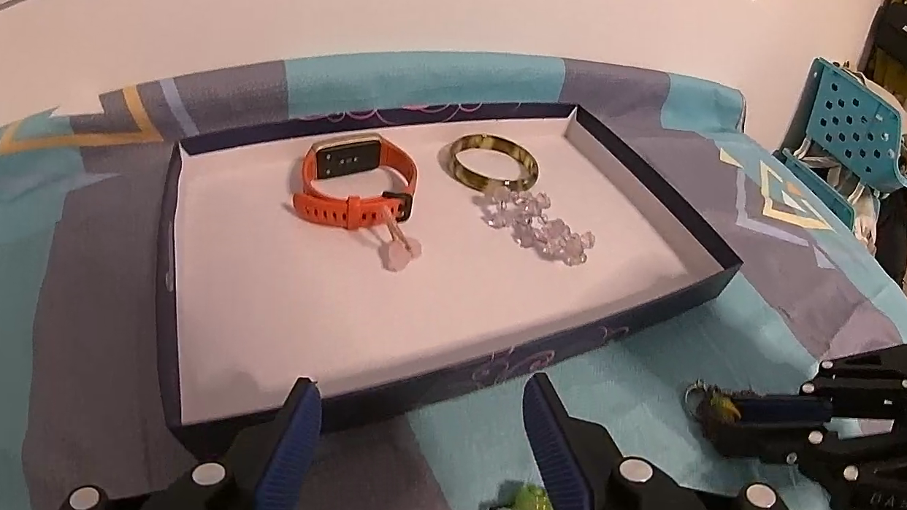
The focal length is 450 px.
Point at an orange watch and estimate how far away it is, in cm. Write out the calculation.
Pixel: (329, 160)
Edge pixels: (296, 192), (416, 172)
Size in pixels = √((416 − 296)² + (192 − 172)²) = 122 px
True size ≈ 7.1 cm
Depth = focal length × true size ÷ size in pixels = 450 × 7.1 ÷ 122 = 26.2 cm
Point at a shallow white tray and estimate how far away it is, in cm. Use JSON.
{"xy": [280, 298], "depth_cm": 19.9}
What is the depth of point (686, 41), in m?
0.422
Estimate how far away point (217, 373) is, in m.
0.168
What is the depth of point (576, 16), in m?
0.360
